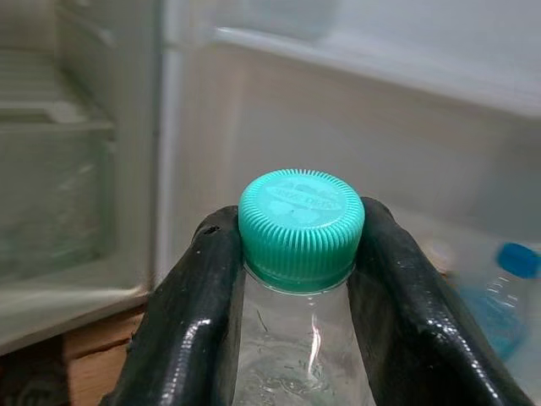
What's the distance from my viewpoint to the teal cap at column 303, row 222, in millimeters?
77 mm.
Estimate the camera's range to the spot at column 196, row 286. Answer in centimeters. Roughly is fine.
6 cm.
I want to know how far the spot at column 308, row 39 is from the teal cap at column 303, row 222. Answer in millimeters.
219 mm.
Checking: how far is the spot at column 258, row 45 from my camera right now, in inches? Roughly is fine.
10 in.
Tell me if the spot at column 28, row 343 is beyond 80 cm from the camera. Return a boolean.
False
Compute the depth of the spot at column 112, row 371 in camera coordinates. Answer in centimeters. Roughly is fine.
45 cm.
